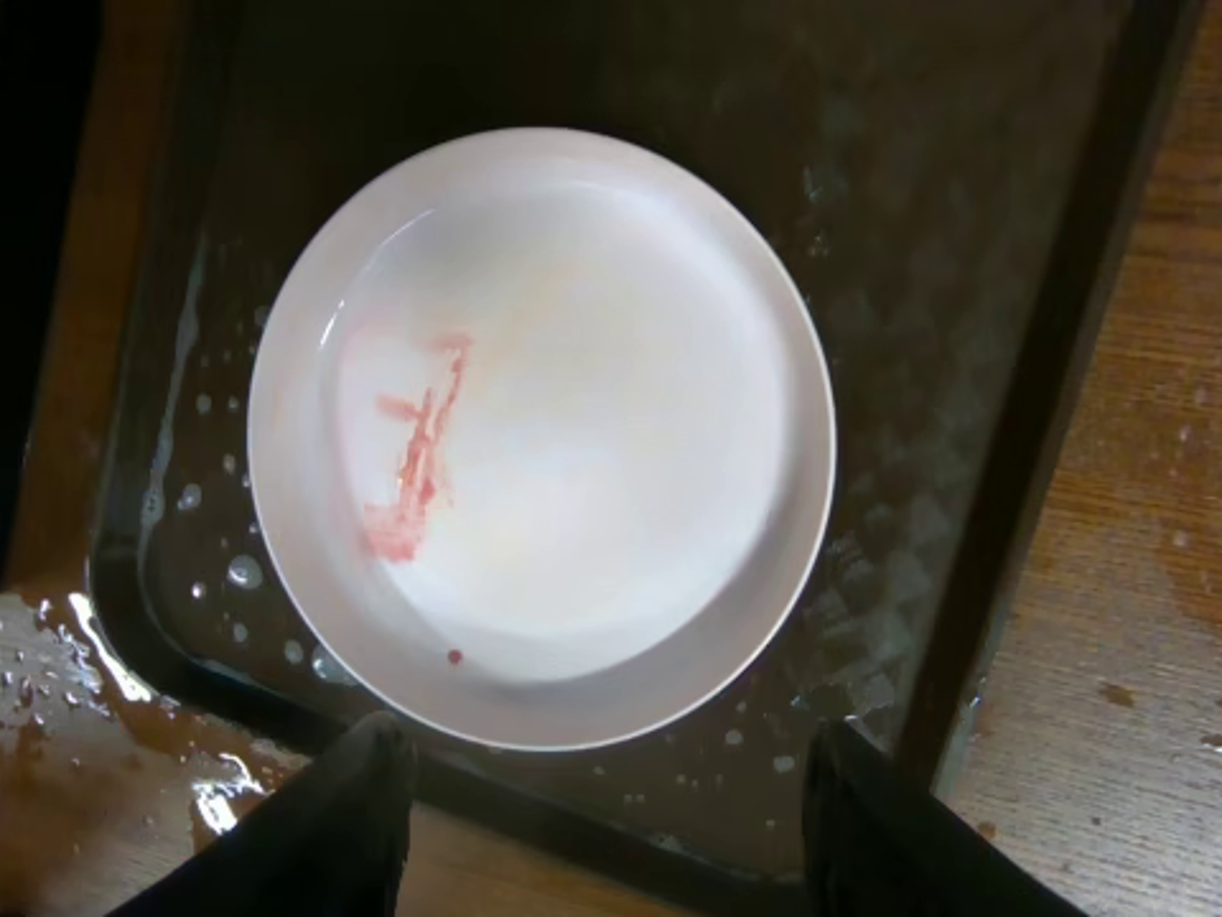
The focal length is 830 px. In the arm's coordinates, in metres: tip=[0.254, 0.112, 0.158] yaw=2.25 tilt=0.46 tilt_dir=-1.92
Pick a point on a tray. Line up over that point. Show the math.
Tray: at (922, 136)
Spot straight below the gripper: (737, 550)
Gap right in the picture ≈ 0.051 m
Gap up in the picture ≈ 0.122 m
Picture right, in the arm's axes = (cos(yaw), sin(yaw)) = (cos(2.25), sin(2.25)) = (-0.628, 0.778)
Picture up, in the arm's axes = (-sin(yaw), cos(yaw)) = (-0.778, -0.628)
Move = gap right × picture right + gap up × picture up = 0.051 × (-0.628, 0.778) + 0.122 × (-0.778, -0.628) = (-0.127, -0.037) m
Target = tip + move = (0.254, 0.112) + (-0.127, -0.037) = (0.127, 0.075) m
Length of the move = √((-0.127)² + (-0.037)²) = 0.132 m
Lined up already (within 0.02 m)? 0.132 ≥ 0.02, so no
